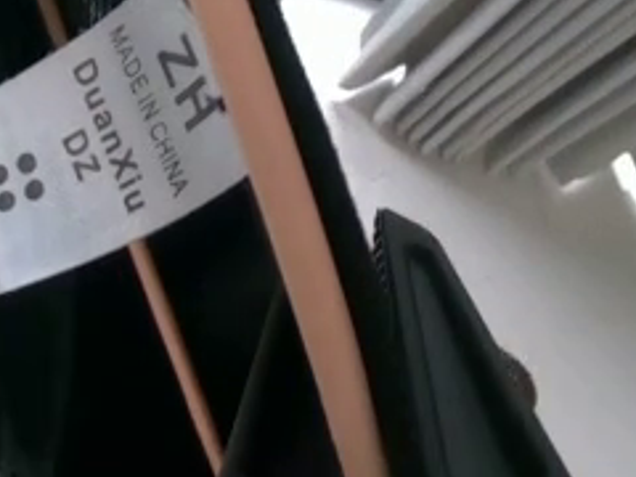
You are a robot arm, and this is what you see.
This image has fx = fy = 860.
<question>How far from the camera would you say the point at (544, 367) is?</question>
<answer>roughly 1.280 meters</answer>
<question>For this image, determine the depth of the point at (457, 136).</question>
<answer>roughly 1.255 meters</answer>
<question>Checking: how far is the point at (549, 94) from my camera right now?</question>
<answer>roughly 1.133 meters</answer>
<question>What distance is the point at (496, 94) from the camera at?</question>
<answer>roughly 1.126 meters</answer>
<question>For the log: distance between the point at (496, 94) and the point at (621, 46)?</question>
<answer>roughly 0.161 meters</answer>
<question>Has the point at (446, 208) got more than 3 meters of space between it and the camera? Answer yes or no.</question>
<answer>no</answer>
<question>Checking: how far is the point at (634, 1) from my camera right now?</question>
<answer>roughly 0.930 meters</answer>
